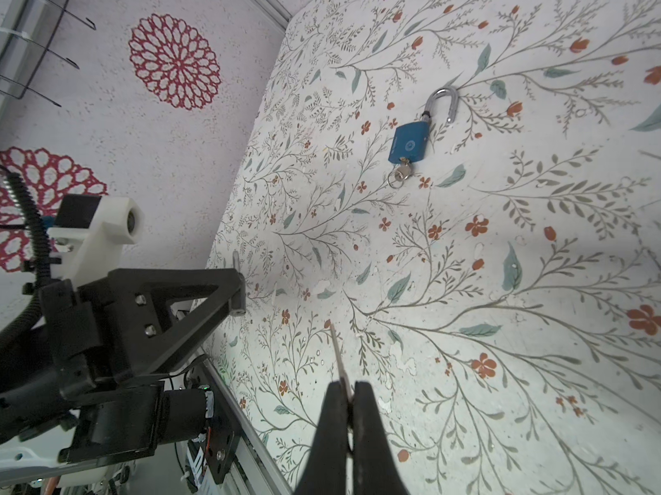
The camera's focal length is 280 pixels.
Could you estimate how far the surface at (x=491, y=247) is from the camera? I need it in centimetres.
Looks like 19.8 cm.

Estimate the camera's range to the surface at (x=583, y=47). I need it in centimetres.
It's 18.4 cm away.

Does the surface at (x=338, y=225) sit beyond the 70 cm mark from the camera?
no

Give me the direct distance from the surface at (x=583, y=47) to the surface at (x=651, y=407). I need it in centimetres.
Just about 21.9 cm.

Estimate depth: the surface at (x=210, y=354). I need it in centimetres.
Close to 50.2 cm.

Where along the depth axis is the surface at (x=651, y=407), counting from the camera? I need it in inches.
Approximately 4.9 in.

